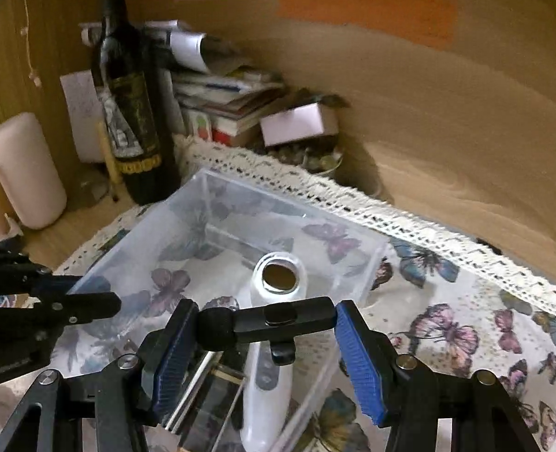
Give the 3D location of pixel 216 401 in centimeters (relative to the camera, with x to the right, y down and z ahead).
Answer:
(-3.8, 11.2, 15.4)

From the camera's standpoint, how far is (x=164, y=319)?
0.214 m

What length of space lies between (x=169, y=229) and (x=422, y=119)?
11.71 inches

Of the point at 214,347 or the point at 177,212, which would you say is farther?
the point at 177,212

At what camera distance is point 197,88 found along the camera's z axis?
10.99 inches

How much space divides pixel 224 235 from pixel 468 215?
1.016 ft

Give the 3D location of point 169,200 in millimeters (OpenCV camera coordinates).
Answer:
(-84, -21, 211)

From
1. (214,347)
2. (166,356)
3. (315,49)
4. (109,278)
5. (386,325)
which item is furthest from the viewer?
(315,49)

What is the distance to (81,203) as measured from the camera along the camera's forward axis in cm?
33.9

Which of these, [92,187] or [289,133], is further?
[92,187]

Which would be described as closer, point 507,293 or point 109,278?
point 109,278

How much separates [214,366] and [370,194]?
0.295m

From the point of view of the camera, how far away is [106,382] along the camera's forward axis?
58 mm

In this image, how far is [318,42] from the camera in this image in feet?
0.962

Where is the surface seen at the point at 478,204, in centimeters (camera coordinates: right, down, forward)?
(26.1, -3.0, 30.2)

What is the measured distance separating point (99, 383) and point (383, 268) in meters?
0.255

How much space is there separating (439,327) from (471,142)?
212mm

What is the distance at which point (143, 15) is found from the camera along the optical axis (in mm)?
361

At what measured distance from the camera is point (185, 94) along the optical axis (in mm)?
281

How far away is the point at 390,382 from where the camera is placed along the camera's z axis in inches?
2.61

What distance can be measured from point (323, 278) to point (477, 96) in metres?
0.263

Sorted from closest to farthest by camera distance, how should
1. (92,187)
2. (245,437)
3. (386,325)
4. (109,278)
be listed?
(245,437) < (109,278) < (386,325) < (92,187)

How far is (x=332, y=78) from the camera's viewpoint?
316mm
